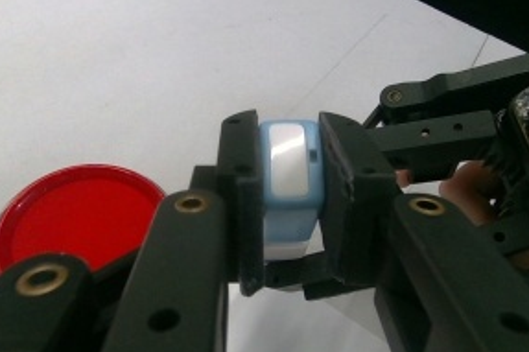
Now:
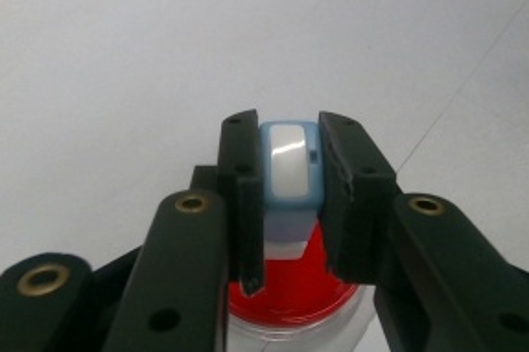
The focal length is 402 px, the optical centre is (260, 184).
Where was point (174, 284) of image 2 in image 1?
on the gripper
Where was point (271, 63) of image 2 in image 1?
[119, 82]
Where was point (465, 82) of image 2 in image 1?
[300, 102]
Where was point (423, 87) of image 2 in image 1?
[261, 107]
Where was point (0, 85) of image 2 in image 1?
out of view
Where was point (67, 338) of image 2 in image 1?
on the gripper
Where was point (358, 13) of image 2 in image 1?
[211, 41]
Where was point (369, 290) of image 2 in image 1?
hidden
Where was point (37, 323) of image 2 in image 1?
on the gripper
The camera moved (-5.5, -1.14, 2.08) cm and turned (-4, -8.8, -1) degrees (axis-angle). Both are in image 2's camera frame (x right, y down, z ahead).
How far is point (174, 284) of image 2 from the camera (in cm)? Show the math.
In image 1: it moves with the camera, so can't triangulate
Depth ≈ 5.9 cm
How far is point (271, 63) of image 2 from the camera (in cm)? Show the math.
In image 1: (119, 82)
Lens distortion: small
With the camera's turn undone = (119, 82) rotated by (4, 8.8, 1) degrees = (185, 54)
Parallax in x = 185 - 271 = -86 px
Pixels from centre = 185 - 260 = -75 px
Depth = (focal length * move right - pixels from centre * move ahead) / parallax = (402 * (-5.5) - (-75) * 2.08) / (-86) = (-2211 - (-156)) / (-86) = -2055 / (-86) = 23.9 cm
